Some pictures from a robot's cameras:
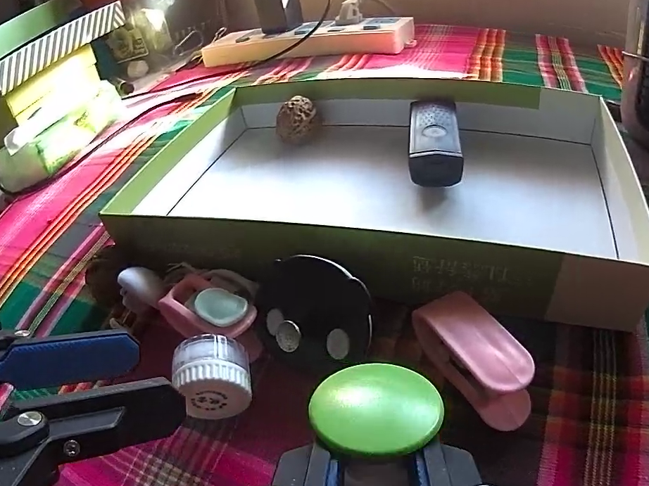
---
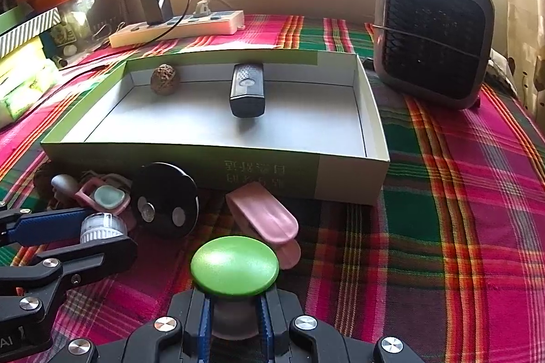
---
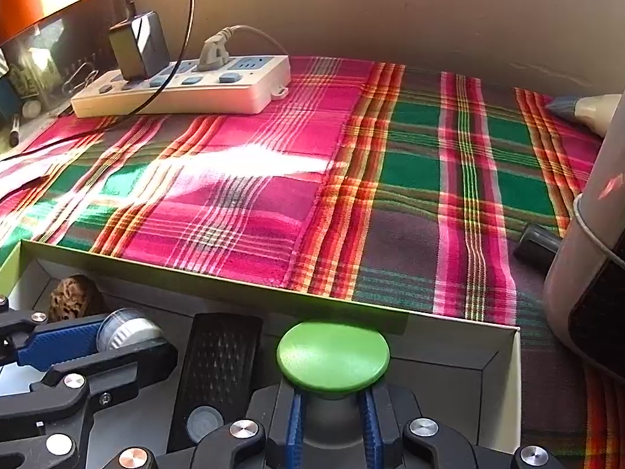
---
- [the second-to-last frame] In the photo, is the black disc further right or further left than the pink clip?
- left
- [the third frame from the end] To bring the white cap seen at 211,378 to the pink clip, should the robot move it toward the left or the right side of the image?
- right
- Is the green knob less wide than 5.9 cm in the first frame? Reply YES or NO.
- YES
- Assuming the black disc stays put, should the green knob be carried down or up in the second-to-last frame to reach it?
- up
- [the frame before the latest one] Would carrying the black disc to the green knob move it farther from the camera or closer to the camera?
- closer
